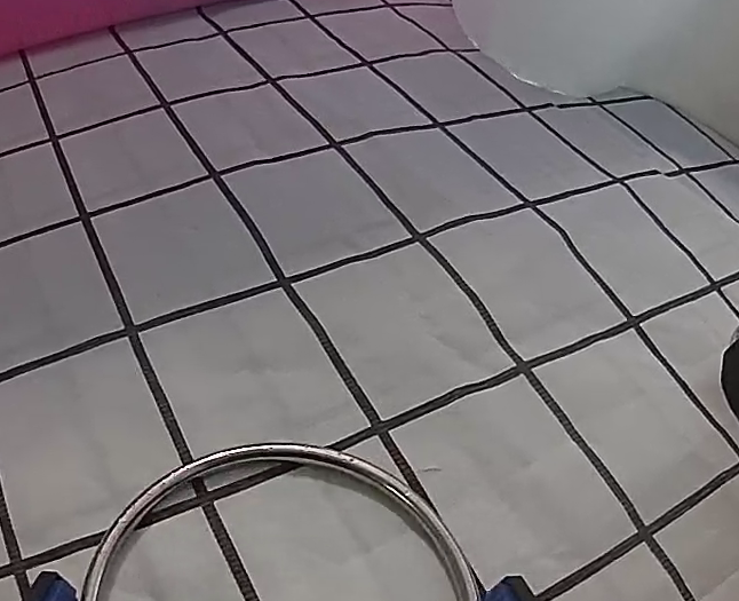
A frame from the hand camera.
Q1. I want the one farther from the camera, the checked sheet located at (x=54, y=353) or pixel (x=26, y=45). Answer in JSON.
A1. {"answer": "pixel (x=26, y=45)"}

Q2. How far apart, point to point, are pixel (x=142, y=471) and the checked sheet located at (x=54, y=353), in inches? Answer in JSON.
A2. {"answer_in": 1.6}

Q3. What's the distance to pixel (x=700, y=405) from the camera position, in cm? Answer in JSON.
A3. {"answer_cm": 16.0}

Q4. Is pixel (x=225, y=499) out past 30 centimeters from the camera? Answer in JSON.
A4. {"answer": false}

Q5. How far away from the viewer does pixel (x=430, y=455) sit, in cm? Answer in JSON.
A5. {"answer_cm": 14.3}

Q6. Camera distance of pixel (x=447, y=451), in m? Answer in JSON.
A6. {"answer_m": 0.144}

